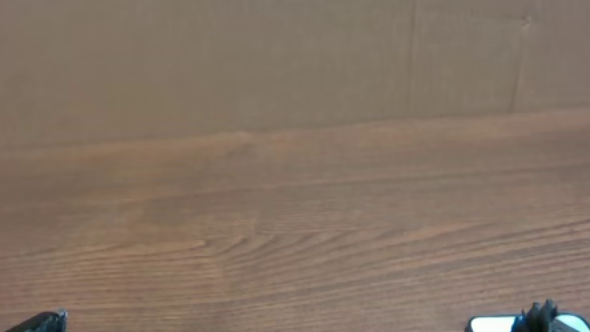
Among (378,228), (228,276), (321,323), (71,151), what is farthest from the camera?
(71,151)

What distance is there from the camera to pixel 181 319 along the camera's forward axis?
320mm

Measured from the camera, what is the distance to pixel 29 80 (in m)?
0.594

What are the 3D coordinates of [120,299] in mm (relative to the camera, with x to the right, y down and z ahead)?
(-142, 108, 341)

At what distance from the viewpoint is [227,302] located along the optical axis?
13.09 inches

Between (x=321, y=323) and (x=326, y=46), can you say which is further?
(x=326, y=46)

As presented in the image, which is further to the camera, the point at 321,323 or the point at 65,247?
the point at 65,247

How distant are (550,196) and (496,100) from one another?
0.226 metres

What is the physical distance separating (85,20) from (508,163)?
552mm

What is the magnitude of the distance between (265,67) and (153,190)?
226mm

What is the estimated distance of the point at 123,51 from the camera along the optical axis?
1.907 ft

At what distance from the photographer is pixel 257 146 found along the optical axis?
0.582 meters

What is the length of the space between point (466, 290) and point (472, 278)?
0.015 m

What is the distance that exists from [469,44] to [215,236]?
0.421 meters

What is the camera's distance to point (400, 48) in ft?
1.925

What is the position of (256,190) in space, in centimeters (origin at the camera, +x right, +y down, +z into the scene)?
(-4.3, 2.7, 47.9)

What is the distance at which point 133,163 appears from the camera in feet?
1.849

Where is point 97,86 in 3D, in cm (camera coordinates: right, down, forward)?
(-27.7, -11.2, 60.0)

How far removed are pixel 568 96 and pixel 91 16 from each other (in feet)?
2.154

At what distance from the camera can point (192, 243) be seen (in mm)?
402

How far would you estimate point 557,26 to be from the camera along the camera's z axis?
1.899 ft

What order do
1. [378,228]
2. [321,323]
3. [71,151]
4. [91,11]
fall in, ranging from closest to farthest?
[321,323] < [378,228] < [91,11] < [71,151]
